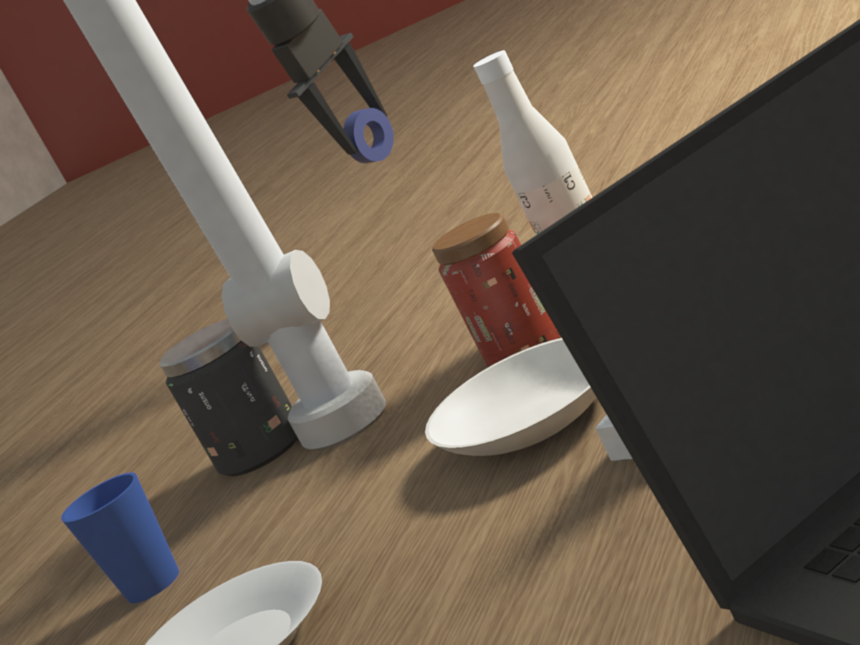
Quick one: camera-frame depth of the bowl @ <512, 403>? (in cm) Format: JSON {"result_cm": 109}
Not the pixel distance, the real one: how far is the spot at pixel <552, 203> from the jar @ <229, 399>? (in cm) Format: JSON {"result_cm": 33}
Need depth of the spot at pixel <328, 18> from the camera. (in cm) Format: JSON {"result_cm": 467}
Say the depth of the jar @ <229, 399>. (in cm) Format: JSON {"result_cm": 123}
